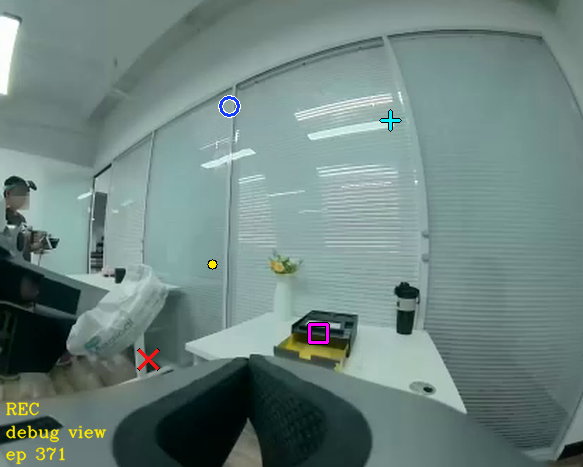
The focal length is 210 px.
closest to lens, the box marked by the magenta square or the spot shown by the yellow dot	The box marked by the magenta square.
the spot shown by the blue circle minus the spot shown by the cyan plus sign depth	0.5m.
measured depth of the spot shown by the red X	1.6m.
